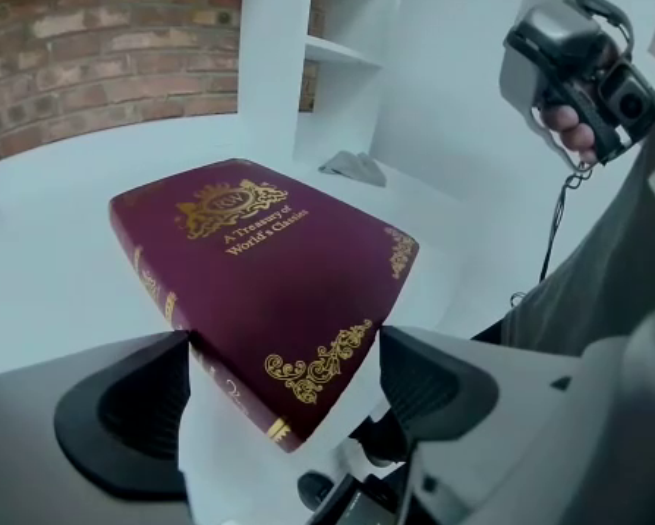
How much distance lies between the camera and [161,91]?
1.120ft

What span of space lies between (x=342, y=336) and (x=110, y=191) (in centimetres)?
43.0

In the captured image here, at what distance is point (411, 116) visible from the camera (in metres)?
0.496

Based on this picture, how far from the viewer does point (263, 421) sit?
10.1cm

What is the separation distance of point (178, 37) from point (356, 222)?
61.4 centimetres

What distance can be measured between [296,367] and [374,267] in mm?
78

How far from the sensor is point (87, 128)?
26.2 cm

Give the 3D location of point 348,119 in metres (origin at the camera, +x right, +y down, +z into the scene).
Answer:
(0.072, -0.398, 0.553)

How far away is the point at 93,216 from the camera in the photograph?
0.694 feet

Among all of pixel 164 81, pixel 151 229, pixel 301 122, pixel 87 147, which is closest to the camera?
pixel 151 229

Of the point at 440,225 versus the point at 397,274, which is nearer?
the point at 397,274

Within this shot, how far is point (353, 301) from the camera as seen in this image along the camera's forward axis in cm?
13.2

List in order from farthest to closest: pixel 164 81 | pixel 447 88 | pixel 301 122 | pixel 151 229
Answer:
pixel 301 122
pixel 447 88
pixel 164 81
pixel 151 229

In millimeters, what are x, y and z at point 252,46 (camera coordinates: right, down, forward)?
(-143, -470, 326)

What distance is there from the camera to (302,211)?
165mm

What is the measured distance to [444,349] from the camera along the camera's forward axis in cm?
8.6

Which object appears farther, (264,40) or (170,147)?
(170,147)

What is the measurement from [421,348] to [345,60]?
619 mm

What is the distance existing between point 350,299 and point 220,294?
75mm

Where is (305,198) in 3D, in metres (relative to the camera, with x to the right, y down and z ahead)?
(-0.018, -0.053, 0.181)

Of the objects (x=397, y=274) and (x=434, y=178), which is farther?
(x=434, y=178)

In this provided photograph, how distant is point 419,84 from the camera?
17.43 inches

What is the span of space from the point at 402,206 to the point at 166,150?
534 millimetres
